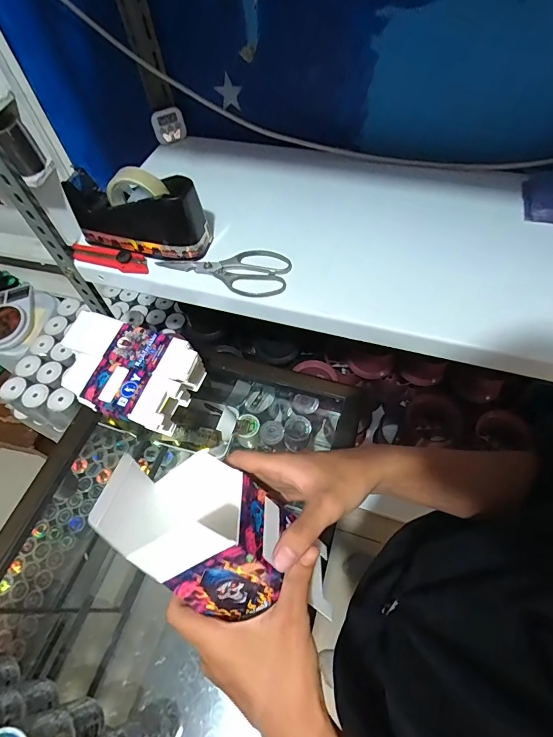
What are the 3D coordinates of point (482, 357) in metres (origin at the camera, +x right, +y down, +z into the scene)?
(0.260, -0.014, 0.474)

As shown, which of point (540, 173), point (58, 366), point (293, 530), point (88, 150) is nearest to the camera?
point (293, 530)

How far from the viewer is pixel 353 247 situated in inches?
31.51

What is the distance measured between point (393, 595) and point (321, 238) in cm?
64.7

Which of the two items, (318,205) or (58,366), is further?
(58,366)

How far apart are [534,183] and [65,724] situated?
92.7 centimetres

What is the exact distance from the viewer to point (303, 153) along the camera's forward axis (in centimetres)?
69.5

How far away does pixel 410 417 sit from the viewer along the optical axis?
79.4cm

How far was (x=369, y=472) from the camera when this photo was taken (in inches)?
12.79

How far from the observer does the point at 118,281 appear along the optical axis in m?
0.59

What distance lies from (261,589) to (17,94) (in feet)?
3.58

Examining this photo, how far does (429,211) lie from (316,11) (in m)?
0.35

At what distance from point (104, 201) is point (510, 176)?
26.03 inches

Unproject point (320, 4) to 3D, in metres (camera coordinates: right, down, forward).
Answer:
(0.067, -0.550, 0.568)

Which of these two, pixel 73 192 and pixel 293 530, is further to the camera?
pixel 73 192

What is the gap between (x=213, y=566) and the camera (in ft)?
0.91

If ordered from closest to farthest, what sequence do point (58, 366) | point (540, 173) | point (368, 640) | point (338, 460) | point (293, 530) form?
point (293, 530) → point (338, 460) → point (368, 640) → point (540, 173) → point (58, 366)

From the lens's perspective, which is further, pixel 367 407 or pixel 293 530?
pixel 367 407

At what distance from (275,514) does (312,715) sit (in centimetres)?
13.6

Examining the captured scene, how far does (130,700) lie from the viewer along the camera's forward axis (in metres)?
0.87

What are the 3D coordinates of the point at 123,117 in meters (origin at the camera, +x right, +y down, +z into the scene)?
(-0.321, -0.528, 0.791)

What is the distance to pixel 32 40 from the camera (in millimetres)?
732

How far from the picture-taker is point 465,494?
34.8 centimetres
